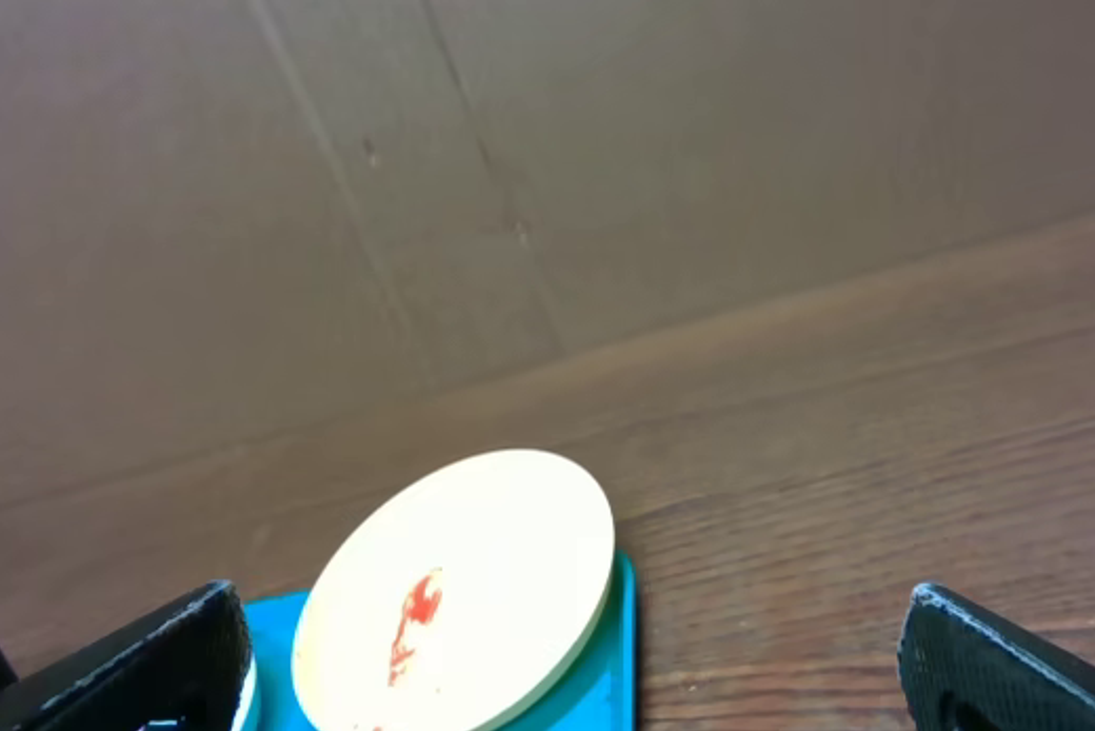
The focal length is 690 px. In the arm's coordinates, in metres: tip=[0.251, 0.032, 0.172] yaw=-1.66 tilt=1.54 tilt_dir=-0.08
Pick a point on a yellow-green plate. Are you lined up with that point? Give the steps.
Yellow-green plate: at (462, 588)
Going straight down, the gripper lands: below the picture
Gap right in the picture ≈ -0.129 m
Gap up in the picture ≈ 0.220 m
Picture right, in the arm's axes = (cos(yaw), sin(yaw)) = (cos(-1.66), sin(-1.66)) = (-0.089, -0.996)
Picture up, in the arm's axes = (-sin(yaw), cos(yaw)) = (0.996, -0.089)
Move = gap right × picture right + gap up × picture up = -0.129 × (-0.089, -0.996) + 0.220 × (0.996, -0.089) = (0.231, 0.109) m
New position = tip + move = (0.251, 0.032) + (0.231, 0.109) = (0.482, 0.141) m
Length of the move = √(0.231² + 0.109²) = 0.255 m
Lined up (within 0.02 m)? 0.255 ≥ 0.02, so no
